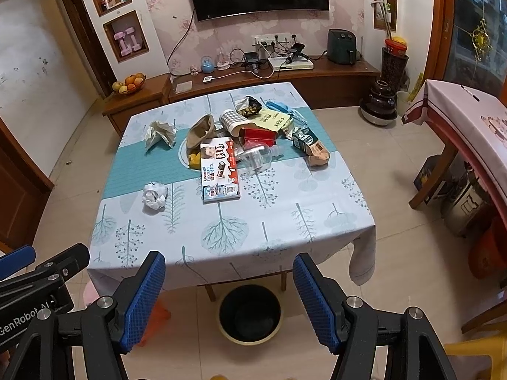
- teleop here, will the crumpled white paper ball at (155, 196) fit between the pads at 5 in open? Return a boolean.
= True
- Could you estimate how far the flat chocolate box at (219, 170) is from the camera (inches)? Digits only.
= 21.1
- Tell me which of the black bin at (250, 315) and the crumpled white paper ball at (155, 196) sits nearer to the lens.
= crumpled white paper ball
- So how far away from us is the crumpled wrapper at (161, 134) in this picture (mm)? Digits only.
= 650
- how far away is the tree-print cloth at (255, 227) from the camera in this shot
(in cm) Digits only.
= 45.0
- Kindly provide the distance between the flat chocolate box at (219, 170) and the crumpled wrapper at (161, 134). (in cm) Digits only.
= 24.8
